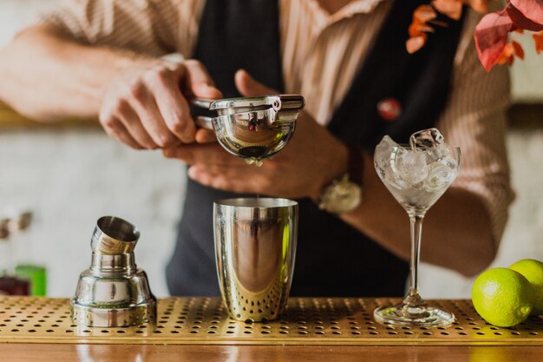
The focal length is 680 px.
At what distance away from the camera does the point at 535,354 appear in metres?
0.88

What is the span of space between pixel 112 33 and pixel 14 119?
88 cm

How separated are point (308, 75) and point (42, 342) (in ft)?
3.29

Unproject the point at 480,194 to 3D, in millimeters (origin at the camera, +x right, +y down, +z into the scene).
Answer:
(483, 30, 1577)

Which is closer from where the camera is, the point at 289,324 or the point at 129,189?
the point at 289,324

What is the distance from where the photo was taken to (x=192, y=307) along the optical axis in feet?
3.55

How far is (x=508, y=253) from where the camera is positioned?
99.1 inches

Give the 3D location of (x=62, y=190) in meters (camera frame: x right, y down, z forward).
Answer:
(-0.77, 0.04, 2.53)

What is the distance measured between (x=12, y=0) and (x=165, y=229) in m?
1.00

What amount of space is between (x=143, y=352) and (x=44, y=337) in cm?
15

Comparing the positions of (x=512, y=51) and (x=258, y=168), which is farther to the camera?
(x=258, y=168)

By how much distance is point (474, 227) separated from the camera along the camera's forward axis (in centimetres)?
155

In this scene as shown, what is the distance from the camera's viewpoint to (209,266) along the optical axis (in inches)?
68.1

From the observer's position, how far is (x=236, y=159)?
51.8 inches

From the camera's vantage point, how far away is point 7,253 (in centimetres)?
213

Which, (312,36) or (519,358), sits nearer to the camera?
(519,358)

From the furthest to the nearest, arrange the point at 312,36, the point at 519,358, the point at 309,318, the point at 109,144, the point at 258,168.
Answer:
the point at 109,144 → the point at 312,36 → the point at 258,168 → the point at 309,318 → the point at 519,358

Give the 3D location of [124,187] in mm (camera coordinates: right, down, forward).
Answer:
(-543, 22, 2520)

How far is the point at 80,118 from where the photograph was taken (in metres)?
2.42

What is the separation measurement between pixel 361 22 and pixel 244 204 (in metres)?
0.80

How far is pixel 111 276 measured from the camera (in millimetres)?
976

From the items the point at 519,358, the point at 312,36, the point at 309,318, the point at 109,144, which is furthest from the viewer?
the point at 109,144

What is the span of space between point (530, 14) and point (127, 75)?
73 cm
